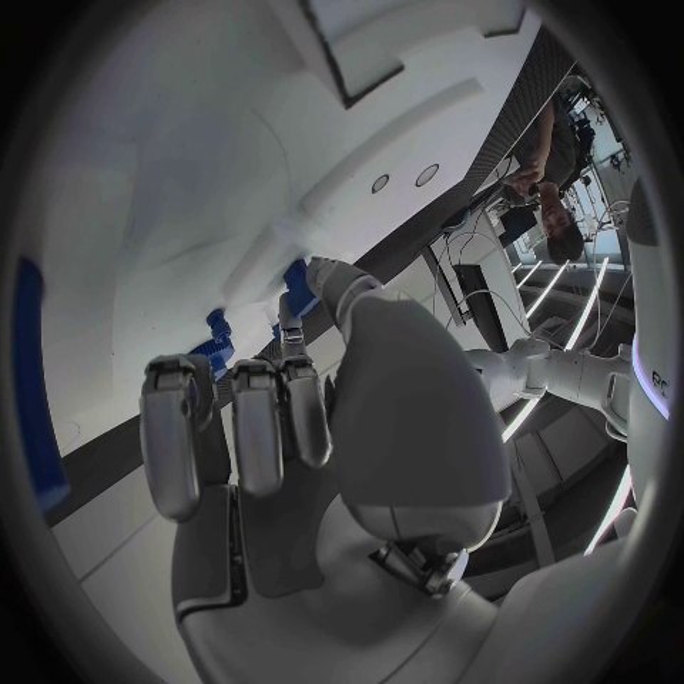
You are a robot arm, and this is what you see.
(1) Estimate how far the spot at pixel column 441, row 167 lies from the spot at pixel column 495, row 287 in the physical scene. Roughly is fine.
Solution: Straight line: 1358 mm.
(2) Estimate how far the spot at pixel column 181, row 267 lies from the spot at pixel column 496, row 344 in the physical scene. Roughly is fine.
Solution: Straight line: 788 mm.
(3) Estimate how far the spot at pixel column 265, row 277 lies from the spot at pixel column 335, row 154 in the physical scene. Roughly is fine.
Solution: Straight line: 74 mm.
